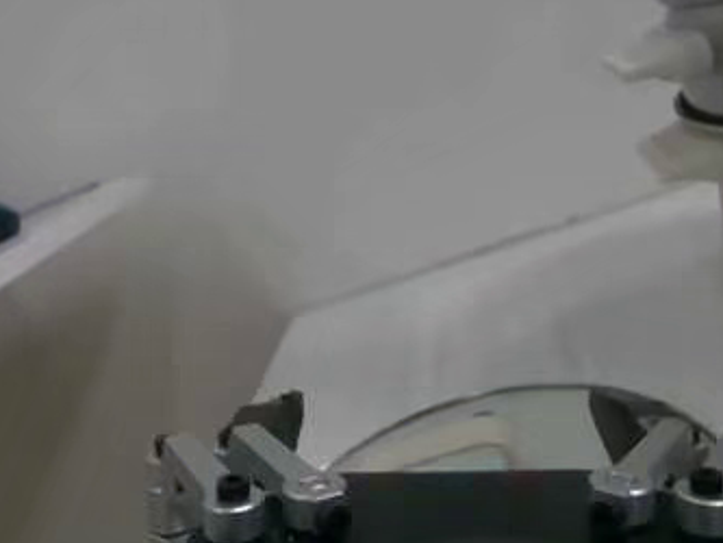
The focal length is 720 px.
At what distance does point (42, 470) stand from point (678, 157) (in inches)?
32.65

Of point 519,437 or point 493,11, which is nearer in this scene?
point 519,437

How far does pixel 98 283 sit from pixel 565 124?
537 millimetres

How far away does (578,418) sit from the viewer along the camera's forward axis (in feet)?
1.395

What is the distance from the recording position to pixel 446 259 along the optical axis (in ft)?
2.516

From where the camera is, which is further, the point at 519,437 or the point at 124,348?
the point at 124,348

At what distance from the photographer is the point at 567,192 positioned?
72.8 cm

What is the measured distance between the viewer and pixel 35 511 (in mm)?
933

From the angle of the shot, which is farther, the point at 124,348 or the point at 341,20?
the point at 124,348

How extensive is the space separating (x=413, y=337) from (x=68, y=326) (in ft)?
1.430

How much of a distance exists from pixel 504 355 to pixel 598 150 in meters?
0.288

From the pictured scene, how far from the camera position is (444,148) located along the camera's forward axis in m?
0.727

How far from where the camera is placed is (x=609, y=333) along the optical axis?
0.503m

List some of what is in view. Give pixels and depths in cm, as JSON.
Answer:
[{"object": "cover", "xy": [556, 405], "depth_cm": 44.5}]

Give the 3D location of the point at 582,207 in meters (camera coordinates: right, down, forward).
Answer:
(0.233, -0.067, 0.731)

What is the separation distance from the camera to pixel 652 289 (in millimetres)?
540

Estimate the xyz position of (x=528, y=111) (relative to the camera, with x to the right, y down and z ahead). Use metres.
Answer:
(0.169, -0.161, 0.704)

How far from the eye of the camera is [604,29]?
26.28 inches
